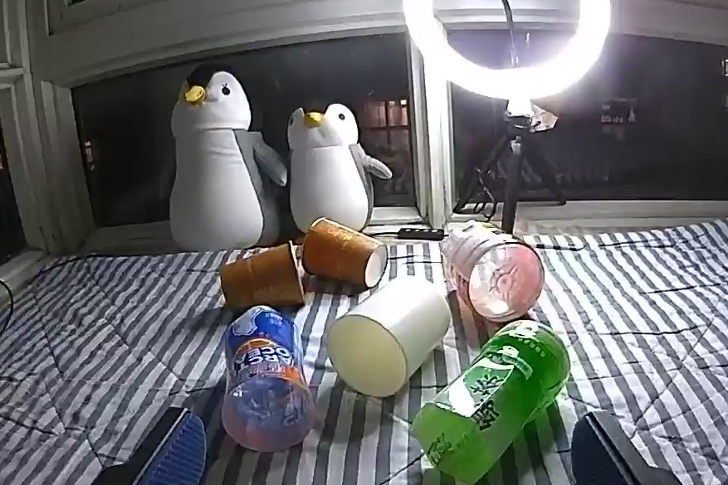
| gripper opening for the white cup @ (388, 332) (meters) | 0.070 |
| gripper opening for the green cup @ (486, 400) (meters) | 0.056 |
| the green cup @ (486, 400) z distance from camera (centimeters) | 30.8 |
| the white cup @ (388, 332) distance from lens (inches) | 15.2 |
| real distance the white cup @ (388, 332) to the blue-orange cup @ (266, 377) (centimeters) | 9.9 |
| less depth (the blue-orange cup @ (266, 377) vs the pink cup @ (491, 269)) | blue-orange cup |
